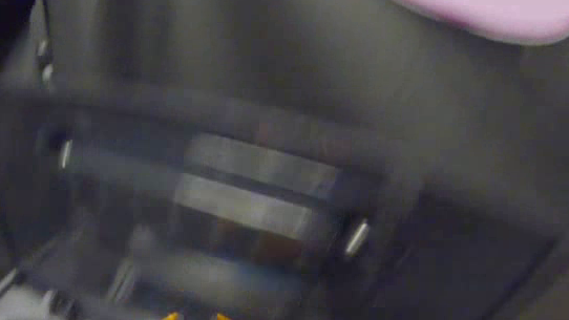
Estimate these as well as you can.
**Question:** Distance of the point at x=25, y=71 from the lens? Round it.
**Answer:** About 0.29 m.

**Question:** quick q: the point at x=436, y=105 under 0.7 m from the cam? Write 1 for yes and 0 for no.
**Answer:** 1

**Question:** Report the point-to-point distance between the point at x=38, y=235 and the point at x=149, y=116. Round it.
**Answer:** Looks like 0.14 m.

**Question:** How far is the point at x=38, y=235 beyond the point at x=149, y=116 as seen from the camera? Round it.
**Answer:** The gap is 0.05 m.

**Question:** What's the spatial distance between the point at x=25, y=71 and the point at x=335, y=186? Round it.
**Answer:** The distance is about 0.36 m.

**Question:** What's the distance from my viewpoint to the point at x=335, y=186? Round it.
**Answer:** Its depth is about 0.13 m.

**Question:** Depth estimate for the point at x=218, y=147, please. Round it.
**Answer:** I'd estimate 0.13 m.

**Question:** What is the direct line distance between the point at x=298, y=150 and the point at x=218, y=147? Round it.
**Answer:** 0.03 m or so.

